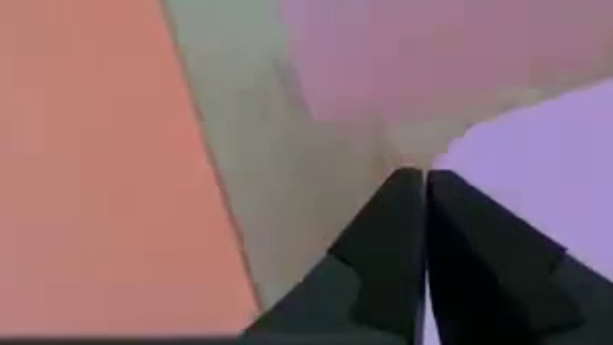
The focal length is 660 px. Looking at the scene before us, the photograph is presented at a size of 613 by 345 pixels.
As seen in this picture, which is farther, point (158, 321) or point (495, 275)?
point (158, 321)

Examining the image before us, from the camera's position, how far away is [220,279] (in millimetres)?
191

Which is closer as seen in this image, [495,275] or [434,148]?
[495,275]

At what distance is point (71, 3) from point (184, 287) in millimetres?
90

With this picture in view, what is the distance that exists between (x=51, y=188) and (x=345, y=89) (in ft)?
0.290

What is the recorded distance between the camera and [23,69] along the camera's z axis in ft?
0.642

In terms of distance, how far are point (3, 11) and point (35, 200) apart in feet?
0.188

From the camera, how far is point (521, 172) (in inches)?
7.51

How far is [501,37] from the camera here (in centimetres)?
19.3

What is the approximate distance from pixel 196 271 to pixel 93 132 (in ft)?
0.164

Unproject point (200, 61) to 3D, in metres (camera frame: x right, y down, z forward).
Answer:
(-0.031, -0.033, 0.195)

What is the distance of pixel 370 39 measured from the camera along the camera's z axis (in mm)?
194

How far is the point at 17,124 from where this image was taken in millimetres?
195

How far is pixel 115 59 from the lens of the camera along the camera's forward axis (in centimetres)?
19.6

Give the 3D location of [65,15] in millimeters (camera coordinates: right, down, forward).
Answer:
(-71, -47, 197)

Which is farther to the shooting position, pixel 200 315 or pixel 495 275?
pixel 200 315

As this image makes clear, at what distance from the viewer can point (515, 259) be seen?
2.85 inches

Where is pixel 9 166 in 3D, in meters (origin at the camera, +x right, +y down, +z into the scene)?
(-0.084, -0.002, 0.194)

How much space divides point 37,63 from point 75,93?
1.5 cm

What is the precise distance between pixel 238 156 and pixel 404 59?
0.187 ft

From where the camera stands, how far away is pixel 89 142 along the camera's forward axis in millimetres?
194
